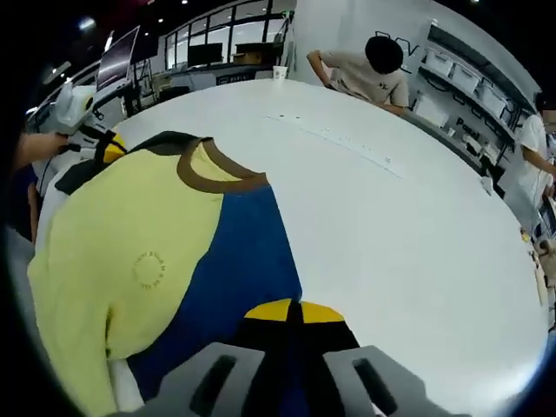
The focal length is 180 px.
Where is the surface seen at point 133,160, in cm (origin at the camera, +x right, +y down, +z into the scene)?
(-22.1, -8.2, 18.7)

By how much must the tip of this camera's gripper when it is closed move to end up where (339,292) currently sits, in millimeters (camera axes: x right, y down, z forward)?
(30, 3, 2)

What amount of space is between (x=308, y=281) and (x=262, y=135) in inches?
9.52

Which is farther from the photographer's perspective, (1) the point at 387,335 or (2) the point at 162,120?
(2) the point at 162,120

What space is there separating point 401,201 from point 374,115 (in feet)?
1.528

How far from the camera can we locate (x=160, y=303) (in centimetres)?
10.0

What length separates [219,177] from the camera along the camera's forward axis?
0.192 meters

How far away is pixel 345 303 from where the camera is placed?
12.4 cm

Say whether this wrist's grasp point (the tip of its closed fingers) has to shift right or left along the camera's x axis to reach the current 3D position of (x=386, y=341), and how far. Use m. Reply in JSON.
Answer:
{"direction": "right", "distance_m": 0.067}

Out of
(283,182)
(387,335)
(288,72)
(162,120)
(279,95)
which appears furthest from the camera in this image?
(288,72)

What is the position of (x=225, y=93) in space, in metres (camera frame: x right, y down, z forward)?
(-0.203, -0.414, 0.487)

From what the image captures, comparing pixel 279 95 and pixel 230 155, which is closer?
pixel 230 155

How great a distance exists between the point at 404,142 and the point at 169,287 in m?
0.545

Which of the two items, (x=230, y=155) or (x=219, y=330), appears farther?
(x=230, y=155)

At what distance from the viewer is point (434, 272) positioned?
0.479 feet

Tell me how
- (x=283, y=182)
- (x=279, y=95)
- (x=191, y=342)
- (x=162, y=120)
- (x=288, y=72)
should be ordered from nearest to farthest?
(x=191, y=342) → (x=283, y=182) → (x=162, y=120) → (x=279, y=95) → (x=288, y=72)

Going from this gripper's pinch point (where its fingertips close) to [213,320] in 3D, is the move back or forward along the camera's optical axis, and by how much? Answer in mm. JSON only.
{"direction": "back", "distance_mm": 31}

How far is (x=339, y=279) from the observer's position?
0.450 feet

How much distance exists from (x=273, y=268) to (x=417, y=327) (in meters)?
0.140

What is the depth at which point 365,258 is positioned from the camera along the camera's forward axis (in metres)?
0.152

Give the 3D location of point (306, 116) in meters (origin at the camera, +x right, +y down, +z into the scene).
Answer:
(0.045, -0.226, 0.368)

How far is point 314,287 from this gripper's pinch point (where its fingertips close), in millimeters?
11

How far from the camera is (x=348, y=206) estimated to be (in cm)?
19.3

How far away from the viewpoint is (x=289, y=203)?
0.185 metres

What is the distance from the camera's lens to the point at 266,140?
26.9 cm

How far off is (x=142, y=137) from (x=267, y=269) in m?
0.376

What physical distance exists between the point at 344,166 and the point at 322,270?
16.5 cm
